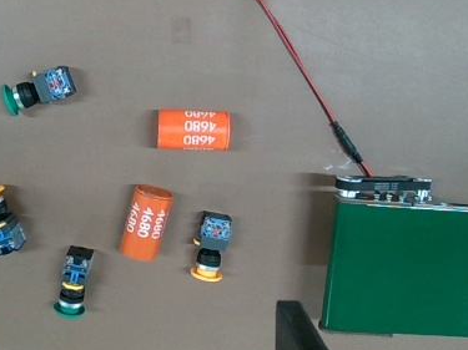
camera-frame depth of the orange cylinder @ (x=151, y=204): 55.2 cm
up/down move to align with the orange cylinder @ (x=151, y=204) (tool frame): down by 5.7 cm
